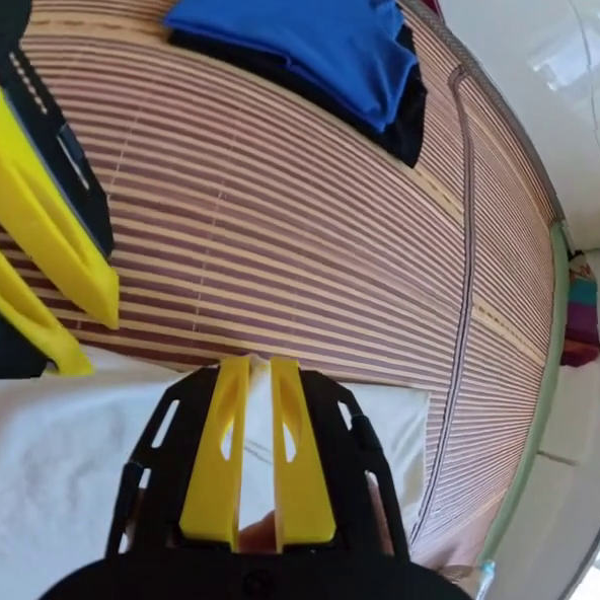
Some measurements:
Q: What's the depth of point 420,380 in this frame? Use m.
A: About 0.476 meters
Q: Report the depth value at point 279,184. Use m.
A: About 0.332 meters
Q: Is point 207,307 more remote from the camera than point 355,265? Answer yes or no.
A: No
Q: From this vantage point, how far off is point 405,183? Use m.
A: About 0.478 meters
